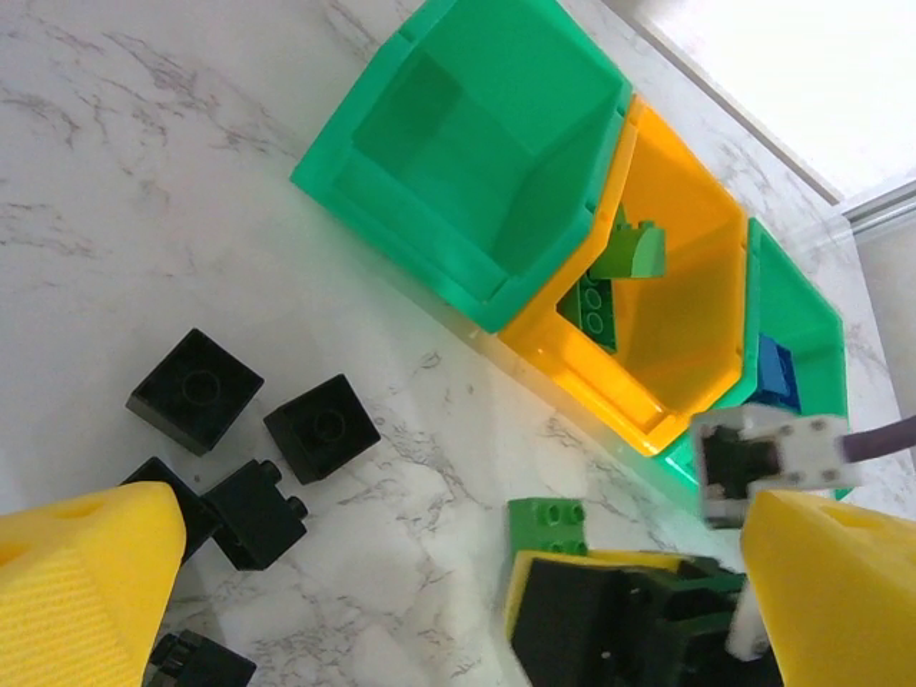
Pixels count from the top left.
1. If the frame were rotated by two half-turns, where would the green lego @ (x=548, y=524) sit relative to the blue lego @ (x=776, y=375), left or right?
Left.
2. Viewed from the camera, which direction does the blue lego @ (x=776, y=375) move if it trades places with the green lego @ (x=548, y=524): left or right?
Left.
